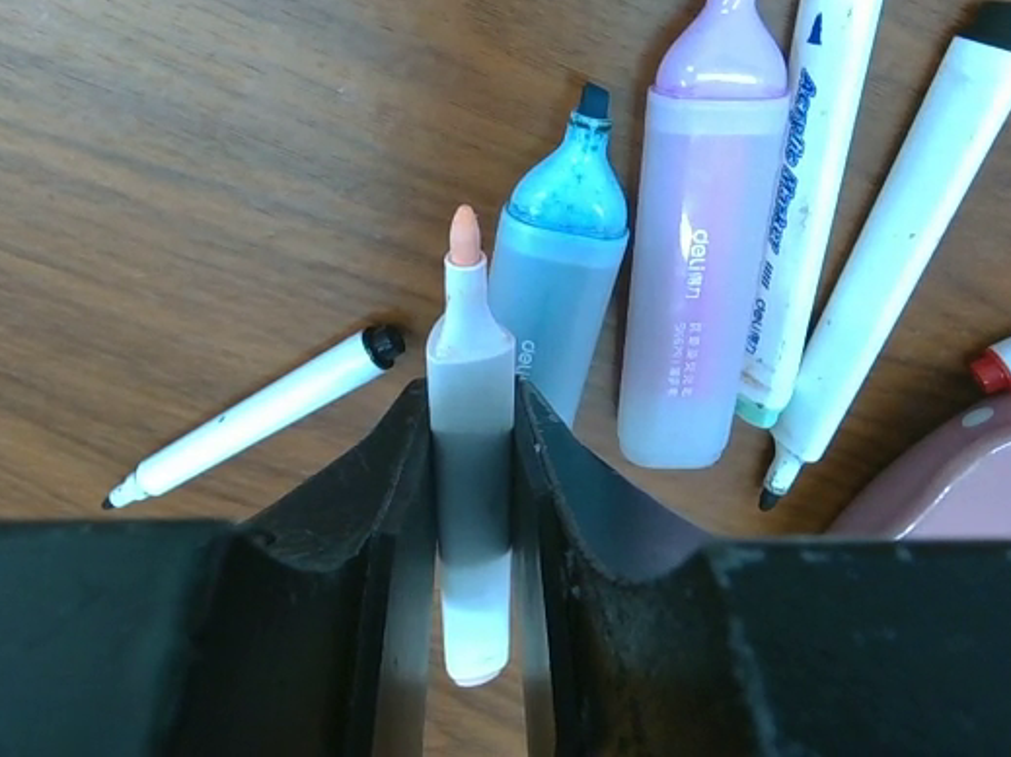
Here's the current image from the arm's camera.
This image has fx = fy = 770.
Input: From the camera's point of view, which is nearer: the thin white pen seen at (250, 423) or the wood table seen at (74, 57)?
A: the wood table
B: the thin white pen
Output: A: the wood table
Input: Distance from the wood table seen at (74, 57) to the pink plate seen at (990, 466)?
A: 19 centimetres
B: 30 centimetres
C: 47 centimetres
D: 75 centimetres
Output: A: 19 centimetres
Input: What is the true 3D distance from the orange-tip highlighter seen at (468, 320) to the thin white pen seen at (250, 423)?
A: 4 centimetres
B: 7 centimetres
Output: B: 7 centimetres
Input: Estimate depth: the orange-tip highlighter seen at (468, 320).
A: 12 centimetres
B: 25 centimetres
C: 6 centimetres
D: 53 centimetres
Output: A: 12 centimetres
Input: Depth reading at the pink plate seen at (990, 466)?
A: 33 centimetres
B: 22 centimetres
C: 15 centimetres
D: 10 centimetres
Output: C: 15 centimetres
